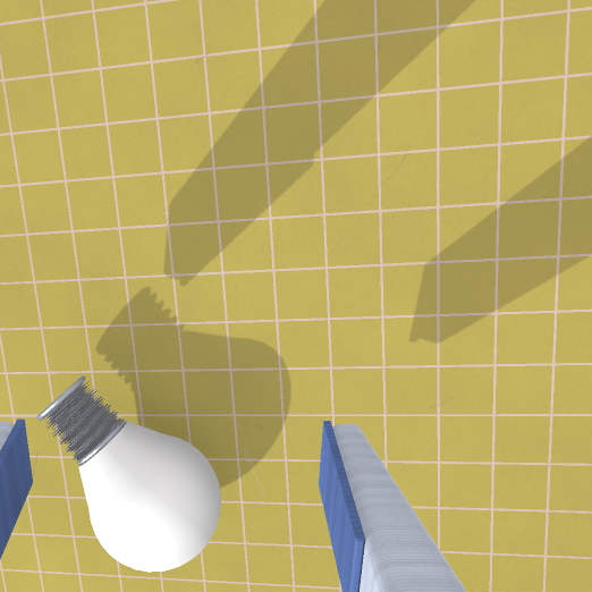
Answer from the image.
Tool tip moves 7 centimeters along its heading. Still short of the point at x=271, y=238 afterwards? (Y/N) N
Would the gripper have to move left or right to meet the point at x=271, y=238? right
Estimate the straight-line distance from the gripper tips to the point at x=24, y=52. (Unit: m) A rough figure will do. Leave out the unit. 0.11
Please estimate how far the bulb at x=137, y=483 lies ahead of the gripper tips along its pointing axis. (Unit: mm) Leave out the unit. 5
